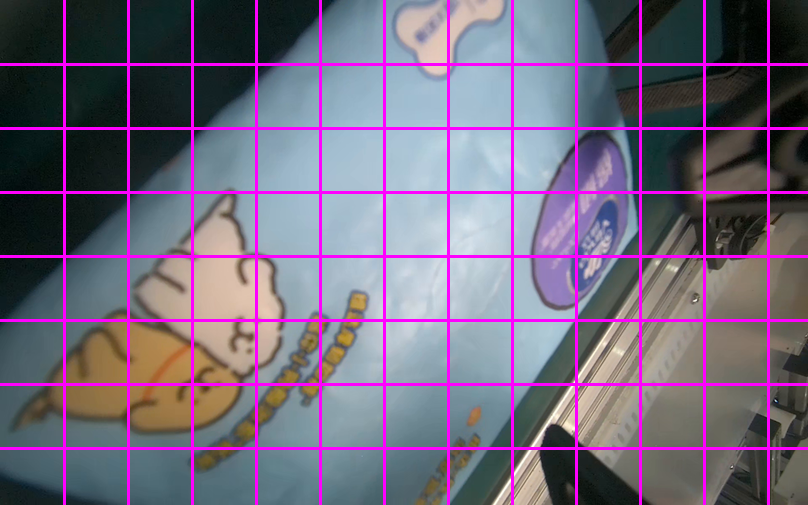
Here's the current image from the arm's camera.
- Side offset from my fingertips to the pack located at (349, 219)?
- left 0.3 in
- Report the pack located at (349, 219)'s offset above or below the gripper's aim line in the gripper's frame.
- up 2.9 in
